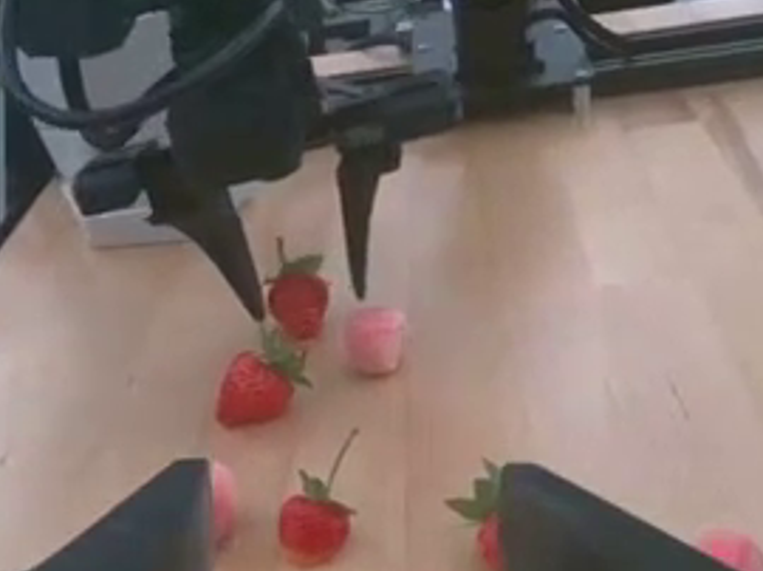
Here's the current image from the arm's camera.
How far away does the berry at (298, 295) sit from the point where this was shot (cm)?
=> 46.7 cm or so.
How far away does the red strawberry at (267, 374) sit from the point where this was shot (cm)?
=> 41.6 cm or so.
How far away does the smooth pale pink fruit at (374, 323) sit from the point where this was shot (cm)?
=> 43.0 cm or so.
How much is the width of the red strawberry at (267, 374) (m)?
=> roughly 0.032 m
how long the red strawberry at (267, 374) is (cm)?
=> It measures roughly 4.7 cm.
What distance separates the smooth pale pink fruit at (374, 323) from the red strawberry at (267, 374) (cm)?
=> approx 5.7 cm
